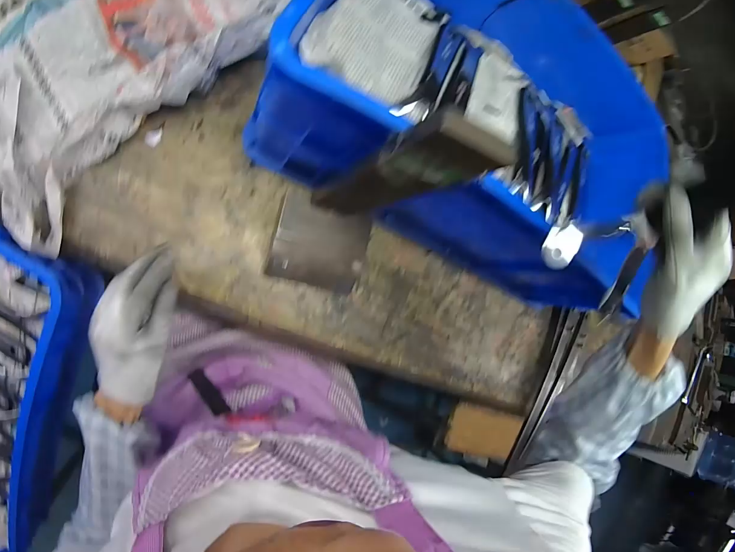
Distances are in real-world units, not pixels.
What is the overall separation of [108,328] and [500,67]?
1.942 feet

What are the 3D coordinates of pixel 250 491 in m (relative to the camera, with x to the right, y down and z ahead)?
(-0.090, 0.167, 0.246)

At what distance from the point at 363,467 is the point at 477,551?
0.371ft

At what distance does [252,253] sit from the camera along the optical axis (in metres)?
0.382

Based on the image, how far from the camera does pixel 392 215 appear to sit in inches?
17.11

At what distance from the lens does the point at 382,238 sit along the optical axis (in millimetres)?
446

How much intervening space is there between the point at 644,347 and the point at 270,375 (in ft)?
1.448

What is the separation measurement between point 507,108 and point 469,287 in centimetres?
25.6

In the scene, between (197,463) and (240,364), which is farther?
(240,364)

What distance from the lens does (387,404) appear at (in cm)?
128.5

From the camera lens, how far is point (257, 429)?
30.2 centimetres

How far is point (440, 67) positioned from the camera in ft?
1.285

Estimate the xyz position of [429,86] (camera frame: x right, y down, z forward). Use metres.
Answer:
(0.072, -0.216, 0.383)

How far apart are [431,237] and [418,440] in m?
1.030

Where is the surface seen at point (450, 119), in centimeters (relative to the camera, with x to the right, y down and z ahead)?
(4.1, -7.7, 16.9)

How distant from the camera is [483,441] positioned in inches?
33.48

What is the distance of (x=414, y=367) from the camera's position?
1.535 ft

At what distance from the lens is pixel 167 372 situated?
468mm

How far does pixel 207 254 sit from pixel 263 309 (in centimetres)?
8.5
